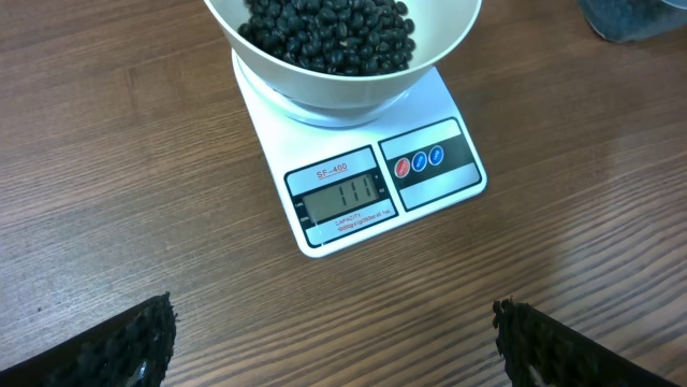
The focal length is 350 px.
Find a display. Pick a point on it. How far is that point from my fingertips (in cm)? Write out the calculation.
Where the fingertips would meet: at (341, 318), depth ≈ 9.5 cm
Display: at (349, 194), depth ≈ 24.7 cm
Forward = object depth - fingertip depth = 24.7 - 9.5 = 15.2 cm
Right of the fingertips ≈ 0.4 cm
Down from the fingertips ≈ -3.4 cm
Distance = √(forward² + right² + down²) = √(15.2² + 0.4² + (-3.4)²) = 15.6 cm
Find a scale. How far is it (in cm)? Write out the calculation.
Location: (376, 166)
Edges: (267, 159), (446, 89)
Apparent size = √((446 - 267)² + (159 - 89)²) = 192 px
True size ≈ 14.9 cm
Depth = focal length × true size / apparent size = 350 × 14.9 / 192 = 27.2 cm
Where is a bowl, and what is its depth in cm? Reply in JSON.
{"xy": [444, 17], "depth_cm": 23.3}
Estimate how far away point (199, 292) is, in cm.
23.4
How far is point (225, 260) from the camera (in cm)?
24.2
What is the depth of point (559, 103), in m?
0.314
